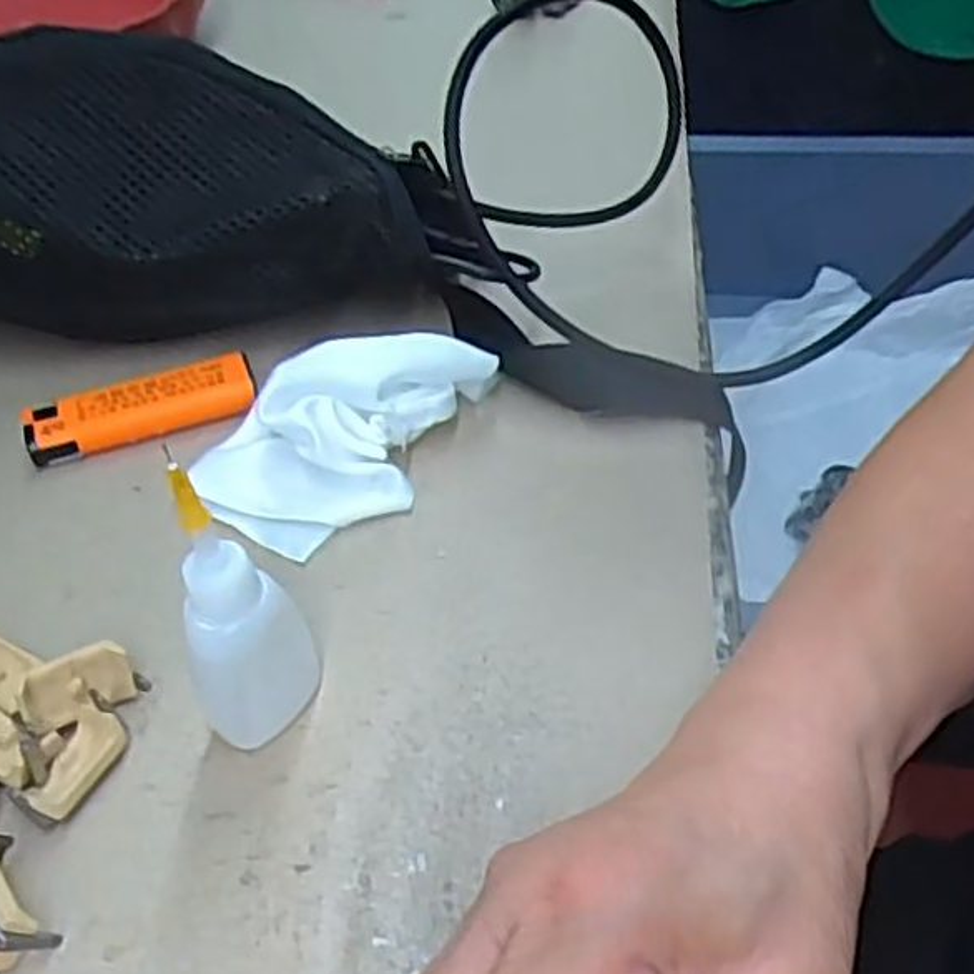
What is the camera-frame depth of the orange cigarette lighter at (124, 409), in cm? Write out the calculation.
Edges: (23, 440), (253, 380)
True size parallel to the image plane ≈ 8.4 cm
Size in the image = √((253 - 23)² + (440 - 380)²) = 238 px
Focal length ≈ 1110 px
Depth = focal length · true size / size in the image = 1110 · 8.4 / 238 = 39.2 cm
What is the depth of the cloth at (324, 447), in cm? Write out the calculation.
Edges: (434, 332), (254, 544)
True size parallel to the image plane ≈ 9.1 cm
Size in the image = √((434 - 254)² + (544 - 332)²) = 278 px
Depth = focal length · true size / size in the image = 1110 · 9.1 / 278 = 36.3 cm
